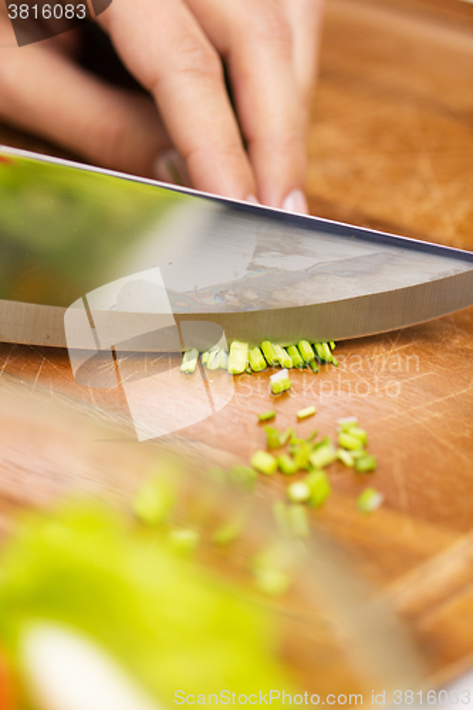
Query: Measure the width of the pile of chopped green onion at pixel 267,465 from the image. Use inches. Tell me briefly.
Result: Something like 1.8 inches.
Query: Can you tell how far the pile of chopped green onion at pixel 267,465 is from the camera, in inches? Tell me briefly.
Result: About 6.3 inches from the camera.
